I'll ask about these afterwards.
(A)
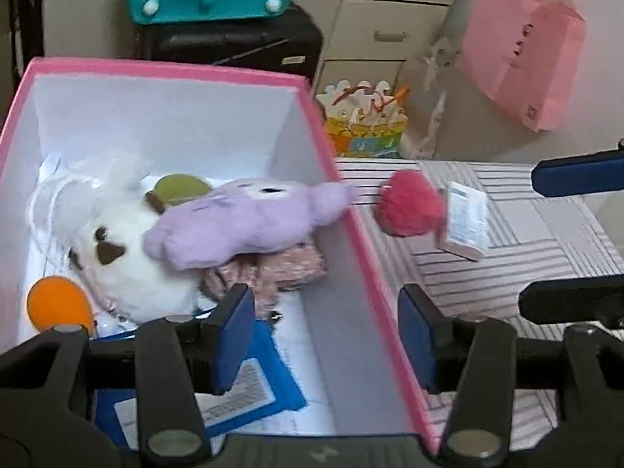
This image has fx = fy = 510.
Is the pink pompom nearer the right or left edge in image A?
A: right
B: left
A

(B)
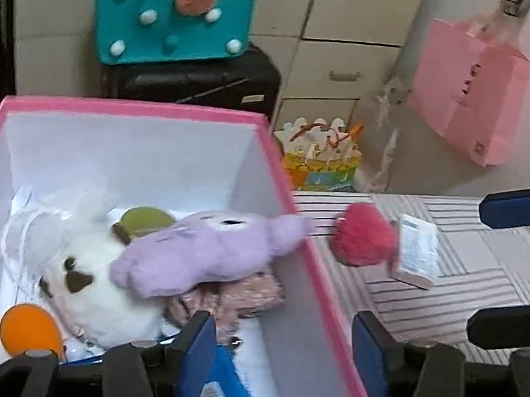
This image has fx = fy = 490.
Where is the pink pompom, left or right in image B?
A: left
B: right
B

